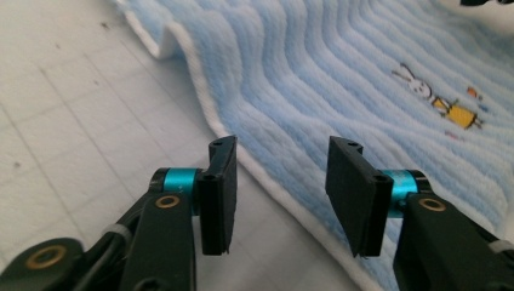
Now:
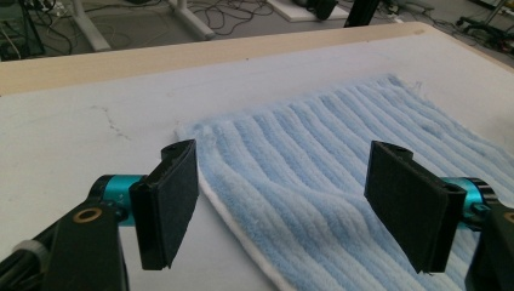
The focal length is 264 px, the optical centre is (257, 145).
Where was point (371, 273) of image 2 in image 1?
out of view
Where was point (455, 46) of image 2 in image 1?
out of view
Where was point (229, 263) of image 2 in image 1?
out of view
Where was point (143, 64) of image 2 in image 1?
out of view
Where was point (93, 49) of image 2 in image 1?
out of view
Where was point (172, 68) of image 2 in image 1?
out of view
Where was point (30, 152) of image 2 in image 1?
out of view
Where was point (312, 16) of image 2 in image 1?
out of view
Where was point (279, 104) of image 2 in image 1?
out of view
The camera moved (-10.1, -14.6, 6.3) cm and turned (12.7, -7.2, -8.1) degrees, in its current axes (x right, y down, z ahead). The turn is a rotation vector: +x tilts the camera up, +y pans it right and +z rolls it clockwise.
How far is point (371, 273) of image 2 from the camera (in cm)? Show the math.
Match in image 1: out of view, so can't triangulate
Depth by eye ≈ 14.3 cm
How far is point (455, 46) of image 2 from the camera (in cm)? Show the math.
Match in image 1: out of view, so can't triangulate
Depth by eye ≈ 43.6 cm
